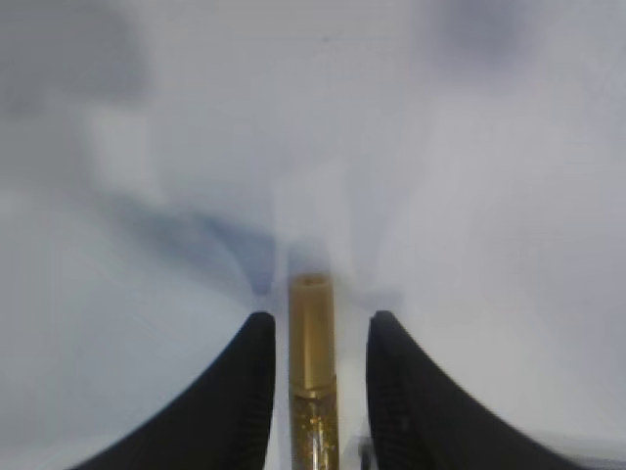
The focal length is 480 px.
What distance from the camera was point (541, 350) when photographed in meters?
0.15

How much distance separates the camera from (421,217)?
13.7 centimetres

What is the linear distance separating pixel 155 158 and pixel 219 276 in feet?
0.12

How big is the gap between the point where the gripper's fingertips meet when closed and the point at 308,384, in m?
0.02

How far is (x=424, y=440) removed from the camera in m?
0.07

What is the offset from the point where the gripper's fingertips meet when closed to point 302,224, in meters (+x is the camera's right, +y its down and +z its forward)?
(-0.005, -0.030, 0.014)

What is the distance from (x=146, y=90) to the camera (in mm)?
125

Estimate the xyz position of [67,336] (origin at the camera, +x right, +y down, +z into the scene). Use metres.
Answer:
(-0.069, 0.033, 0.137)

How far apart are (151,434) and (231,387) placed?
17 millimetres

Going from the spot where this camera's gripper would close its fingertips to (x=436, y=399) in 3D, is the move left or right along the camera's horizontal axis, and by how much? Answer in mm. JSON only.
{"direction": "right", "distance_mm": 18}

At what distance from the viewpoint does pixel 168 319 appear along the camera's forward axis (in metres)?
0.14

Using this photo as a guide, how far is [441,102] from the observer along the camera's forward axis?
130 millimetres

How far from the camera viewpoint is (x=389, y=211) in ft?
0.45

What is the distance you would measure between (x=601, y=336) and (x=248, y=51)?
0.13 meters

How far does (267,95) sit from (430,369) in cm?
7.9

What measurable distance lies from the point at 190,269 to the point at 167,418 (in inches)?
2.54

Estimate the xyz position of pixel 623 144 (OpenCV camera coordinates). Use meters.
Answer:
(0.087, -0.021, 0.136)

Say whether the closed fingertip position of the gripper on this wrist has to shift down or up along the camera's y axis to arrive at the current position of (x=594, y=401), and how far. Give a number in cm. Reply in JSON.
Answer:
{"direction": "down", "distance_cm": 2.6}

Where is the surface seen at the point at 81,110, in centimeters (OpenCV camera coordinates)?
(-6.0, -2.8, 12.5)

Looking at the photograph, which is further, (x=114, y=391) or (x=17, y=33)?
(x=114, y=391)

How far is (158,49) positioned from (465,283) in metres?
0.11

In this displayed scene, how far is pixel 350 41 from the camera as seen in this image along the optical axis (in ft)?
0.41

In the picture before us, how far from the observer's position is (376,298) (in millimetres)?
141
